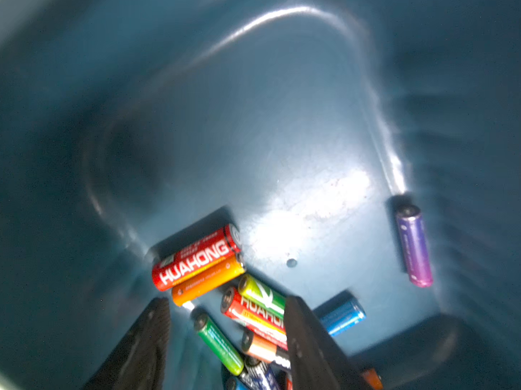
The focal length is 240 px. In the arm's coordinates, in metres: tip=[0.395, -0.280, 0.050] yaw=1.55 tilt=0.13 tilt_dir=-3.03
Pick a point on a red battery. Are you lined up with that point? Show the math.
Red battery: at (207, 252)
Going straight down, the gripper lands at: (230, 264)
Error right in the picture ≈ -0.011 m
Error up in the picture ≈ 0.007 m
Picture right, in the arm's axes = (cos(yaw), sin(yaw)) = (cos(1.55), sin(1.55)) = (0.021, 1.000)
Picture up, in the arm's axes = (-sin(yaw), cos(yaw)) = (-1.000, 0.021)
Move = error right · picture right + error up · picture up = -0.011 · (0.021, 1.000) + 0.007 · (-1.000, 0.021) = (-0.007, -0.011) m
New position = tip + move = (0.395, -0.280) + (-0.007, -0.011) = (0.388, -0.291) m
Distance to move = √((-0.007)² + (-0.011)²) = 0.013 m
Lined up (within 0.02 m)? 0.013 < 0.02, so yes
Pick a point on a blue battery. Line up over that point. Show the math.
Blue battery: at (348, 314)
Going straight down, the gripper lands at: (230, 264)
Error right in the picture ≈ 0.066 m
Error up in the picture ≈ -0.038 m
Picture right, in the arm's axes = (cos(yaw), sin(yaw)) = (cos(1.55), sin(1.55)) = (0.021, 1.000)
Picture up, in the arm's axes = (-sin(yaw), cos(yaw)) = (-1.000, 0.021)
Move = error right · picture right + error up · picture up = 0.066 · (0.021, 1.000) + (-0.038) · (-1.000, 0.021) = (0.039, 0.065) m
New position = tip + move = (0.395, -0.280) + (0.039, 0.065) = (0.434, -0.215) m
Distance to move = √(0.039² + 0.065²) = 0.076 m
Lined up already (within 0.02 m)? 0.076 ≥ 0.02, so no
